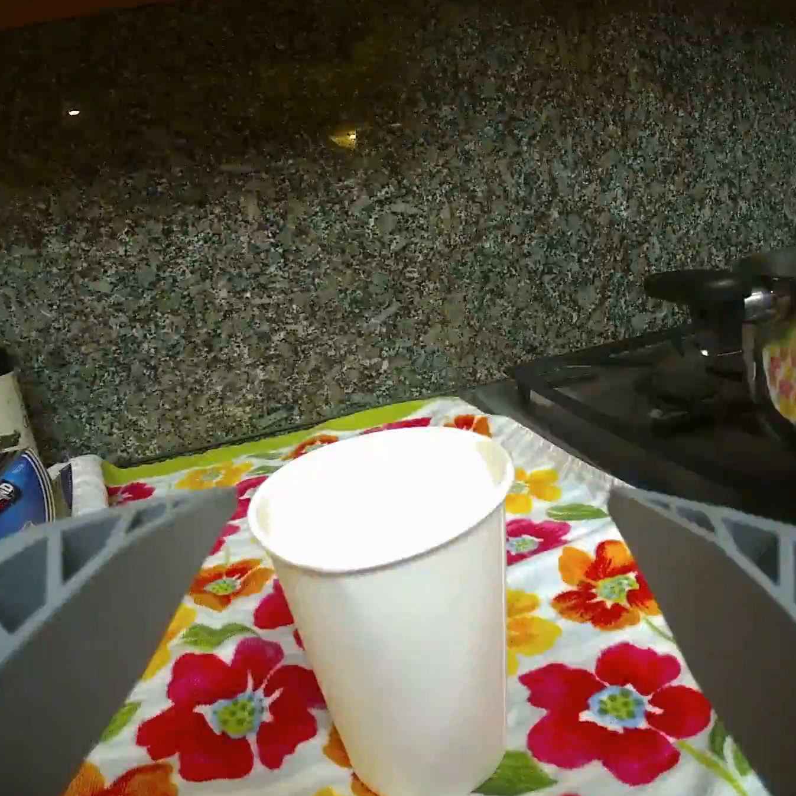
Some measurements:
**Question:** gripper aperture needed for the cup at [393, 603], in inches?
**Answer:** Probably around 2.6 inches.

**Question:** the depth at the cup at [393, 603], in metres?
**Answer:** About 0.145 metres.

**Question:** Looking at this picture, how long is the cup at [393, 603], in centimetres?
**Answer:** About 12.4 centimetres.

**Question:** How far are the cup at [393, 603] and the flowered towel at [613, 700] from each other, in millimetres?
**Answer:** They're about 122 millimetres apart.

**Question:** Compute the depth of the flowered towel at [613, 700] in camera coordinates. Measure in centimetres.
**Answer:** Somewhere near 20.5 centimetres.

